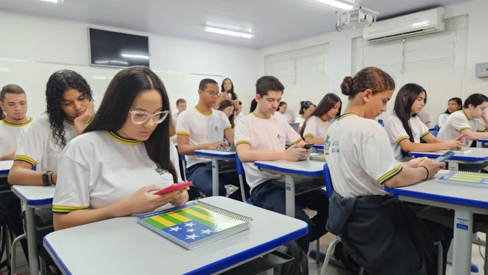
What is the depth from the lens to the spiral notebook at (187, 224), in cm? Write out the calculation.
Opposite edges: (137, 217), (251, 220)
True size across the view ≈ 35.5 cm
Size in pixels = √((251 - 137)² + (220 - 217)²) = 114 px
Focal length ≈ 310 px
Distance from the camera = focal length · true size / size in pixels = 310 · 35.5 / 114 = 96.5 cm
